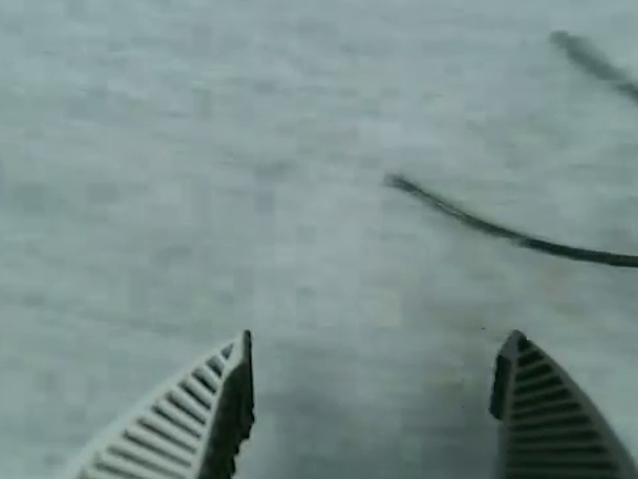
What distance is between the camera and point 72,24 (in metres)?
0.237

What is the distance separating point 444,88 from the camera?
0.249m

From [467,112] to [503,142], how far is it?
0.020 m

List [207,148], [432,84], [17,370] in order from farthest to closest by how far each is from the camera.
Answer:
1. [432,84]
2. [207,148]
3. [17,370]

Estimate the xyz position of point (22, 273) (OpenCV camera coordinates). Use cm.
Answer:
(-9.2, 1.1, 18.2)

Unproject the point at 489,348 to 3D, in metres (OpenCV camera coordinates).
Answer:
(0.055, 0.035, 0.193)

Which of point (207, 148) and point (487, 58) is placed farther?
point (487, 58)

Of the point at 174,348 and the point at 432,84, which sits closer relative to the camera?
the point at 174,348

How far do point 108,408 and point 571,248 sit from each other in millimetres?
162

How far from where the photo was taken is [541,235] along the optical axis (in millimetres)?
218

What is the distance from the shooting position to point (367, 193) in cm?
21.5

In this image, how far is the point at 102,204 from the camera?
198 millimetres

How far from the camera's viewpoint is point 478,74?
25.7cm

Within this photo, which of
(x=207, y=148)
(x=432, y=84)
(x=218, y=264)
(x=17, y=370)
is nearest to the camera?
(x=17, y=370)

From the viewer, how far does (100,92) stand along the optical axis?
22.1 centimetres

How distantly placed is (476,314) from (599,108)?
0.121 meters

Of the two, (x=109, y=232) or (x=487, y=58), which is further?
(x=487, y=58)

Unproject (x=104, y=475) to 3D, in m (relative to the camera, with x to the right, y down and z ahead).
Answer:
(-0.030, 0.033, 0.082)

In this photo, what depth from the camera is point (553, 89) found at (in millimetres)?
258

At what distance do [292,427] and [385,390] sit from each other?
3.1cm

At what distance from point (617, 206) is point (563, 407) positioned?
158mm

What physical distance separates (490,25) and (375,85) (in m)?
0.072

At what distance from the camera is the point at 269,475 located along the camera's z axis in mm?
164
